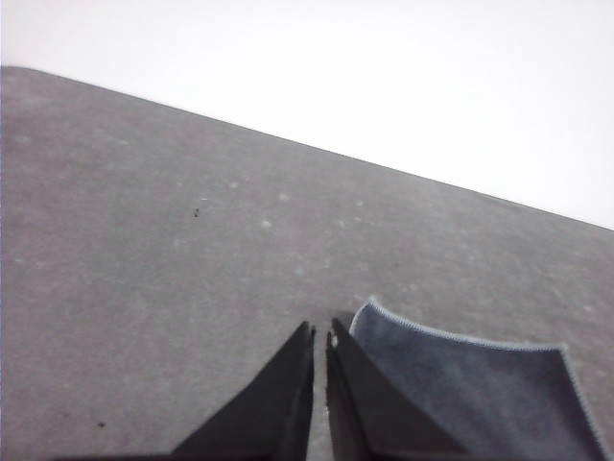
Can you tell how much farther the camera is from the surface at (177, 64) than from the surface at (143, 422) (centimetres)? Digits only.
39.0
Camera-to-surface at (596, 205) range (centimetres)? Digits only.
82.3
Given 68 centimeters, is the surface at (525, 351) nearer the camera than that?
yes
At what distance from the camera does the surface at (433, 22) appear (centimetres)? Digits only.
64.2
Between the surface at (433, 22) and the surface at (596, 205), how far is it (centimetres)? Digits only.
47.3
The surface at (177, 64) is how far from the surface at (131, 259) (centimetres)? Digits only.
39.5
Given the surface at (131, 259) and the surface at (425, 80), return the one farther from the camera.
surface at (425, 80)
